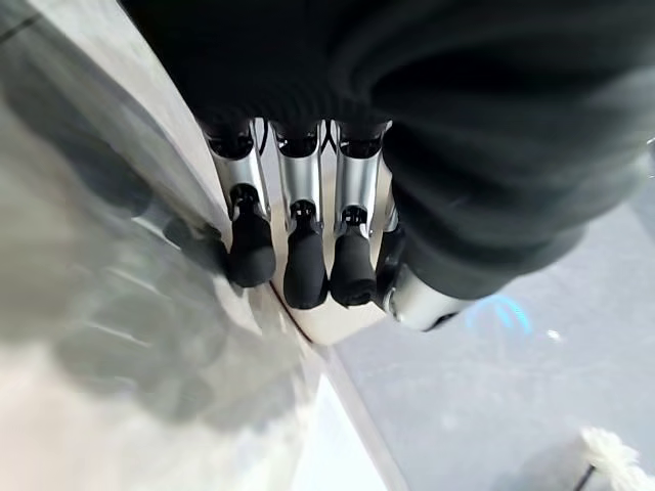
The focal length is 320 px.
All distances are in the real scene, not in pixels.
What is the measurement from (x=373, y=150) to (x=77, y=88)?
8.6 centimetres

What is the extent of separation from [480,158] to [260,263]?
82mm

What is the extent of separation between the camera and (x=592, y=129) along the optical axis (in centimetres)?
4.5

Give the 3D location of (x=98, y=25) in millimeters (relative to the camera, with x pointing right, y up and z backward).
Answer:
(-86, 88, -116)

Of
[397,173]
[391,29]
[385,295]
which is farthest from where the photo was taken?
[385,295]

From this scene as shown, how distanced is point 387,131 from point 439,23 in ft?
0.087

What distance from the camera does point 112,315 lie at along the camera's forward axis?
0.060m

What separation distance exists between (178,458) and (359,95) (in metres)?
0.078

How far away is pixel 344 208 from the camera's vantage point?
0.127 m

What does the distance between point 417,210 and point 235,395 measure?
0.071m

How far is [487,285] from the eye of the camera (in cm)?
7.5

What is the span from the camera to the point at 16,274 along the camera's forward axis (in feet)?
0.152

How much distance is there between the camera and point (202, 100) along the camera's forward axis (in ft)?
0.235

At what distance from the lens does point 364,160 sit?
11.2 centimetres

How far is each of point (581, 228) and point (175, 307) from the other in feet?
0.309

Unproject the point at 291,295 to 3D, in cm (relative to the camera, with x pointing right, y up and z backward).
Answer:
(-1.6, -1.1, -11.6)

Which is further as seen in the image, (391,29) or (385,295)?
(385,295)

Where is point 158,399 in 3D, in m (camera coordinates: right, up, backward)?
(-0.035, -0.026, -0.063)

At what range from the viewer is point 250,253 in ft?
0.375

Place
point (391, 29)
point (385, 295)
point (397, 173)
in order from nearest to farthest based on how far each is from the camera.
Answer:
point (391, 29) → point (397, 173) → point (385, 295)

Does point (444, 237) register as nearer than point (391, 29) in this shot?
No

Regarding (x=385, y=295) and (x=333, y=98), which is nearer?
(x=333, y=98)

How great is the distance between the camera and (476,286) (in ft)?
0.250
